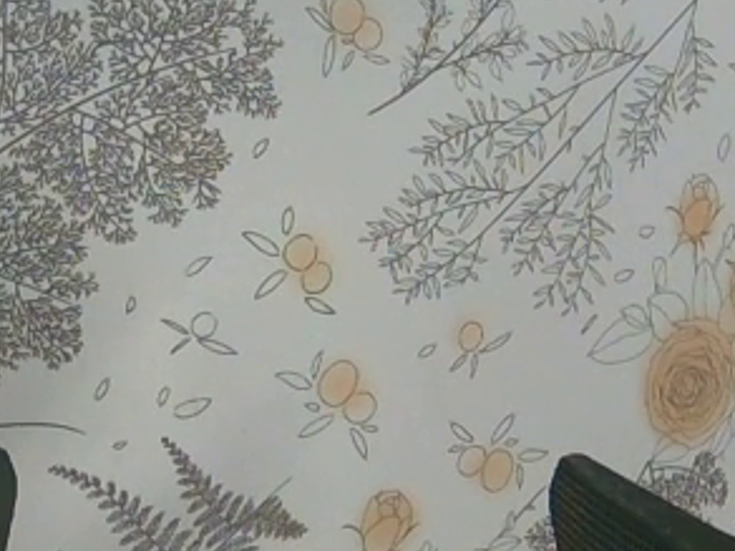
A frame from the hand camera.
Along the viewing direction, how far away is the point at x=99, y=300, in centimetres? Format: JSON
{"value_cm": 23.0}

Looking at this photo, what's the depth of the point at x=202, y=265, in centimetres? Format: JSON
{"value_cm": 24.2}

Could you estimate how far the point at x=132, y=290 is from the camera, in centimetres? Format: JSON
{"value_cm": 23.3}

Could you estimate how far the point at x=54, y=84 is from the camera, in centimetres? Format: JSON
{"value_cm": 22.1}

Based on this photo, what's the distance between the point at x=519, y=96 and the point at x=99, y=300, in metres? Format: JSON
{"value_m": 0.130}

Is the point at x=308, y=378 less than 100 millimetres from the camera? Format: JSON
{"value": false}

